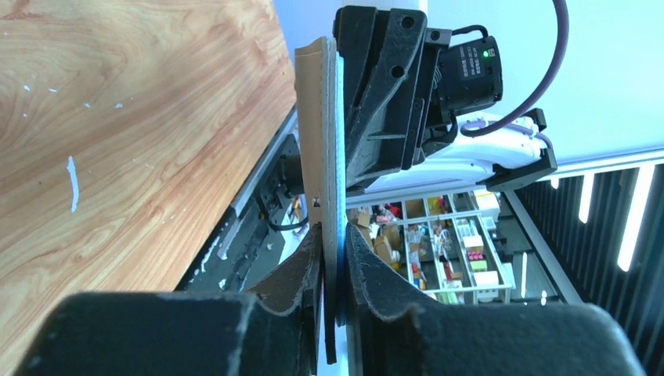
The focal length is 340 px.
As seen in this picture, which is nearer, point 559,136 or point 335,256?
point 335,256

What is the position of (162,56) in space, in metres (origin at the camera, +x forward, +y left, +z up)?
(0.298, 0.156, 0.120)

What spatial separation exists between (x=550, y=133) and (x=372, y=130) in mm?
698

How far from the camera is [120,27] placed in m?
0.256

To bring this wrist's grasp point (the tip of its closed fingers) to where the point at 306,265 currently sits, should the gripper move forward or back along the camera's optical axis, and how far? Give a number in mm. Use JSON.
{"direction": "back", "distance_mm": 53}

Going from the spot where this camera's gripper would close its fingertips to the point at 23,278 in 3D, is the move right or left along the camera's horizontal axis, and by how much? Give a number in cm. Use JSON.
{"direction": "left", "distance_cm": 15.8}

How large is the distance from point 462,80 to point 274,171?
0.289m

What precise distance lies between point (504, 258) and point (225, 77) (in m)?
4.957

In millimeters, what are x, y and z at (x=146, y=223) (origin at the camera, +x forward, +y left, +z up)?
(253, 145, -24)

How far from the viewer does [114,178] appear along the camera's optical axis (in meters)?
0.232

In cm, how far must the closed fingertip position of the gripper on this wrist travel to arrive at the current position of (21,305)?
16.2

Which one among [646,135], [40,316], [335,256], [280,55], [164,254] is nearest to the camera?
[335,256]

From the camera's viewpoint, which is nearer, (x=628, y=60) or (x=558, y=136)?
(x=628, y=60)

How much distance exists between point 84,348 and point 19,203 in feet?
0.659

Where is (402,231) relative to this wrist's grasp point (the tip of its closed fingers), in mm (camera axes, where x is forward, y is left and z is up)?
(5216, -1012, -619)

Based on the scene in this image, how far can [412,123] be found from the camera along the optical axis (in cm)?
23.1

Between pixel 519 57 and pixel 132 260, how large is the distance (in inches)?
28.67

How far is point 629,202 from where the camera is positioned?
2.951m

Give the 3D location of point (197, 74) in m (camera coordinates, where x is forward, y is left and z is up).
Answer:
(0.350, 0.146, 0.122)

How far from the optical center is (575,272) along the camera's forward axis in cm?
396.9

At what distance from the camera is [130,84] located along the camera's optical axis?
0.258 meters

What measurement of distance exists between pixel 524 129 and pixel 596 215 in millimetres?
3887

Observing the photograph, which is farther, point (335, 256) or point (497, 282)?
point (497, 282)

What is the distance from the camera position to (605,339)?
3.3 cm

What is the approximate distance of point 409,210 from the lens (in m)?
5.614

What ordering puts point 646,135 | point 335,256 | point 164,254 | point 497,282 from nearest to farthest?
point 335,256 → point 164,254 → point 646,135 → point 497,282

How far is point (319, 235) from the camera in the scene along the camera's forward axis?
12.5 cm
